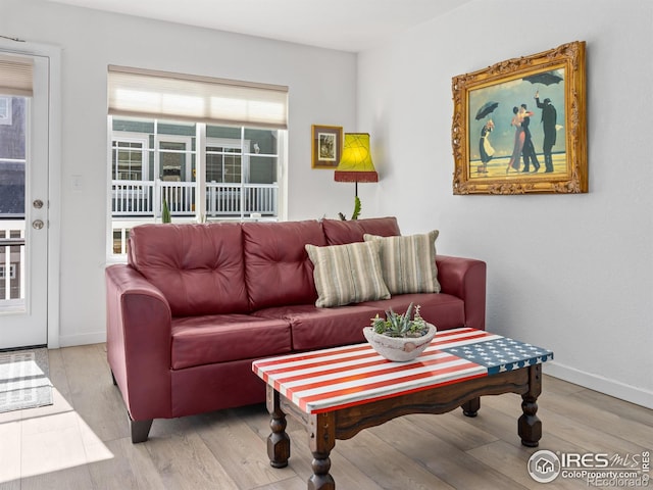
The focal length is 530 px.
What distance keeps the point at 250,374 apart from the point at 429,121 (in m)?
2.63

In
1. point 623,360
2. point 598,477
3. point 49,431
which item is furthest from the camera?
point 623,360

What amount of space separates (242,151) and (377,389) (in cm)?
329

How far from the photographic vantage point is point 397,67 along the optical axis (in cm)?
462

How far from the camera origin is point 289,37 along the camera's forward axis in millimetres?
4594

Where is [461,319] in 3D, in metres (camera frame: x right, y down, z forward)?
(0.82, 0.45, 3.25)

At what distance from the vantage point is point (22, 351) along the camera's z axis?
3.76m

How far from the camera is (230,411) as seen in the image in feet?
8.93

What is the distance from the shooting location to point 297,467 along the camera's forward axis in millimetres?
2121

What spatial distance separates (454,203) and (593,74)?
134cm

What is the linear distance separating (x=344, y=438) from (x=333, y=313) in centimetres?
111

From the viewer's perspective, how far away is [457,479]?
202 cm

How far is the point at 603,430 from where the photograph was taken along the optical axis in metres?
2.48

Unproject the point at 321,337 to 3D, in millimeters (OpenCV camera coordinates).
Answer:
(-24, 481, 2779)

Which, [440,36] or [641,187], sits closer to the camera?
[641,187]

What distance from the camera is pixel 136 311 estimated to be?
230cm

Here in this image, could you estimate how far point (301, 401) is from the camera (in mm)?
1751

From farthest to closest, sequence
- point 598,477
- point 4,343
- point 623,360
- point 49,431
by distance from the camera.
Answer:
point 4,343 > point 623,360 > point 49,431 > point 598,477

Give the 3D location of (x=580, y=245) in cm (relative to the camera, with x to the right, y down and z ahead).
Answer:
(147, 0, 310)

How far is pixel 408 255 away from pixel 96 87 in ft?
8.65

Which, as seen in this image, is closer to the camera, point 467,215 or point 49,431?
point 49,431

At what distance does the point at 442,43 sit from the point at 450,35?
10cm

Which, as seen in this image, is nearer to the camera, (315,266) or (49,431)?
(49,431)
